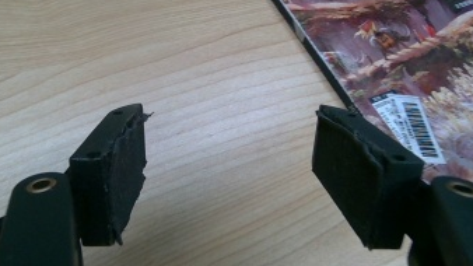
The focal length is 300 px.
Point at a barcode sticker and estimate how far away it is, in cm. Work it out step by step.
Position in the image: (400, 109)
Opposite edges: (390, 94), (438, 162)
Apparent size = sqrt((438 - 390)^2 + (162 - 94)^2) = 83 px
Actual size ≈ 4.3 cm
Distance = focal length * actual size / apparent size = 300 * 4.3 / 83 = 15.5 cm
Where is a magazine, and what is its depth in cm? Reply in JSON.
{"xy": [386, 3], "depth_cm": 21.9}
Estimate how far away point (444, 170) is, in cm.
15.6
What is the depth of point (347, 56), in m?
0.184
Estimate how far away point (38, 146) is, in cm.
13.0
